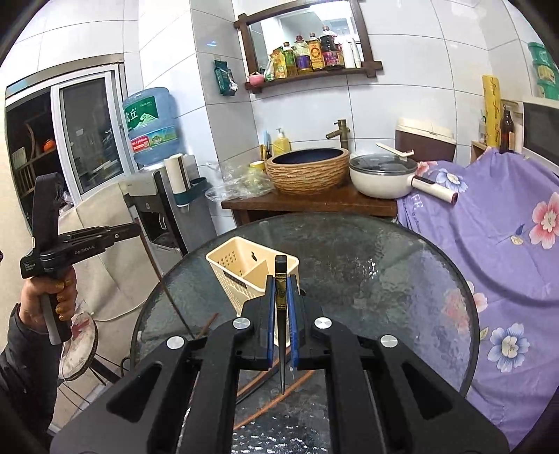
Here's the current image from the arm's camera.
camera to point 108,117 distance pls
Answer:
84.1 cm
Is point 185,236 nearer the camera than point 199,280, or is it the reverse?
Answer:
point 199,280
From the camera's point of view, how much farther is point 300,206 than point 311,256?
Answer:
30.8 cm
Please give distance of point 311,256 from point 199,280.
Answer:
30.2 cm
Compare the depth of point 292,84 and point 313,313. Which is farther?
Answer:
point 292,84
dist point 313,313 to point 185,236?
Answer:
108.1 cm
